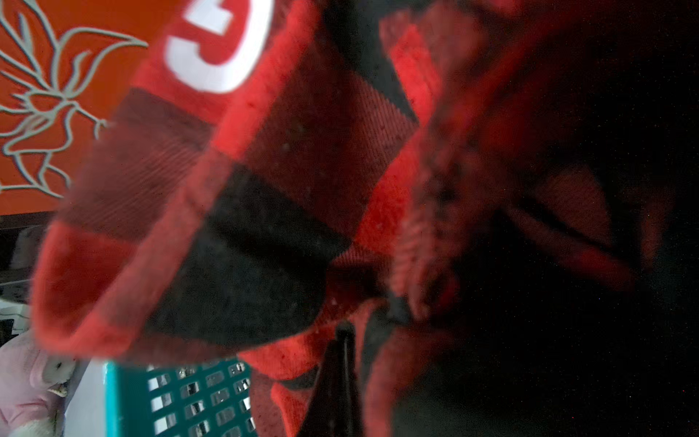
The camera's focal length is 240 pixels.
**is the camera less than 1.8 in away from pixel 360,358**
no

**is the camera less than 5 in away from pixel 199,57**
yes

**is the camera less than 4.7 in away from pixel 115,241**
yes

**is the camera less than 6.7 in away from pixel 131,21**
no

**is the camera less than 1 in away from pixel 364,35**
no

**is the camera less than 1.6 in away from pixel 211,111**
no

